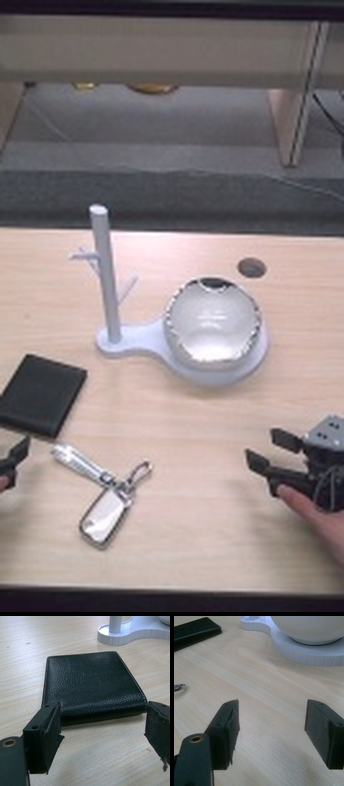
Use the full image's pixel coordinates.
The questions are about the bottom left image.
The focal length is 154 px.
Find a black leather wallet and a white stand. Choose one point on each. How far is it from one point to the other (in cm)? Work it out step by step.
Black leather wallet: at (93, 685), depth ≈ 16.0 cm
White stand: at (154, 632), depth ≈ 26.7 cm
Gap across the image ≈ 15.0 cm
Depth gap = 26.7 − 16.0 = 10.7 cm
Distance = √(gap across the image² + depth gap²) = √(15.0² + 10.7²) = 18.4 cm
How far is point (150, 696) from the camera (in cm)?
16.4
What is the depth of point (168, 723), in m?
0.073
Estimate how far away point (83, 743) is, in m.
0.124
